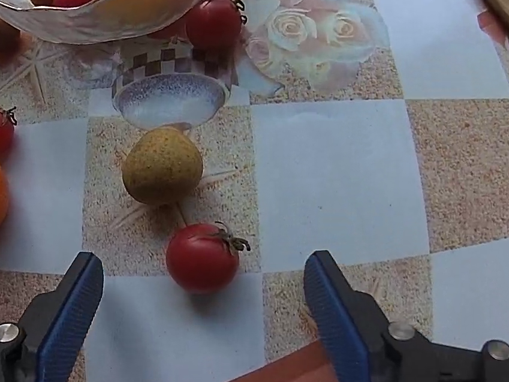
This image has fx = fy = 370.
**Question:** will need to grip the red tomato seen at x=202, y=252, how wide is it
**Answer:** Probably around 2.2 cm.

